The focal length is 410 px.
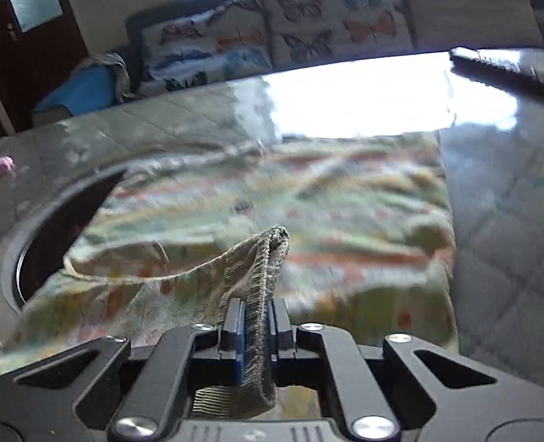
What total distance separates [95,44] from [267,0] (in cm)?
106.4

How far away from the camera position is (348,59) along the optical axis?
161.0 cm

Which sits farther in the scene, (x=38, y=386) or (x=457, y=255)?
(x=457, y=255)

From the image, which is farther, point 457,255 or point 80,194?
point 80,194

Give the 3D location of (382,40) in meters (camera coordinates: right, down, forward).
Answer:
(0.481, -0.767, 1.570)

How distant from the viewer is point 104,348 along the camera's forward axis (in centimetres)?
8.5

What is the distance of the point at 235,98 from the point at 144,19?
5.308 ft

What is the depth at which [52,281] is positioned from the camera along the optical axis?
29.4 cm

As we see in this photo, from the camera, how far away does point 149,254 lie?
0.320 m

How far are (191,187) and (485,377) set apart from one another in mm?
354

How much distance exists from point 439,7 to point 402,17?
0.592 ft

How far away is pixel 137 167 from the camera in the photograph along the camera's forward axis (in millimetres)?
453

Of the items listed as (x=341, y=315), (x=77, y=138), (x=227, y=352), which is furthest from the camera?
(x=77, y=138)

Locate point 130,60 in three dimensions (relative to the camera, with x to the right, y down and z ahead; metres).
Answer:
(-0.693, -0.792, 1.801)

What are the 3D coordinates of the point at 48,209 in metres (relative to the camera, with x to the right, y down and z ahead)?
(-0.271, -0.013, 0.440)

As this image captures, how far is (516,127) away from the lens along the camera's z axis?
360 millimetres

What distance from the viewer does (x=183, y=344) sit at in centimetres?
9.1

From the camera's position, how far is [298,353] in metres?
0.099

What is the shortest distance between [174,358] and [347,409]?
4.0 centimetres

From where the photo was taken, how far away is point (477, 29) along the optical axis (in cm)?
144.6

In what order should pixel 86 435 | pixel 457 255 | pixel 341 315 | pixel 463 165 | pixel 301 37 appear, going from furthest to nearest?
1. pixel 301 37
2. pixel 463 165
3. pixel 457 255
4. pixel 341 315
5. pixel 86 435

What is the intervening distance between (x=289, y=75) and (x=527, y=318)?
0.495 meters
